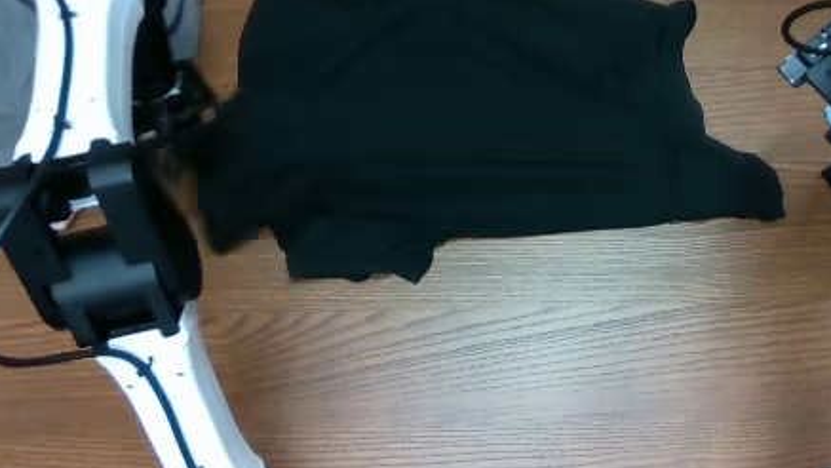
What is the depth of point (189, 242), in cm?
58.7
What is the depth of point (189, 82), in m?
0.791
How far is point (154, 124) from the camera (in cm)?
75.4
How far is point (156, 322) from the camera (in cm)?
56.4
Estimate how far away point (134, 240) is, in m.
0.532
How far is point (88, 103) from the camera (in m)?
0.542
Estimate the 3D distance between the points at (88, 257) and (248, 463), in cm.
22.5
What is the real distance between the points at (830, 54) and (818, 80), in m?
0.025
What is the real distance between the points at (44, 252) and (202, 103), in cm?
27.5
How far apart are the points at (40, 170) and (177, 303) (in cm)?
11.9
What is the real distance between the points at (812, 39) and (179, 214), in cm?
53.4
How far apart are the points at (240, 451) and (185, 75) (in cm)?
34.3
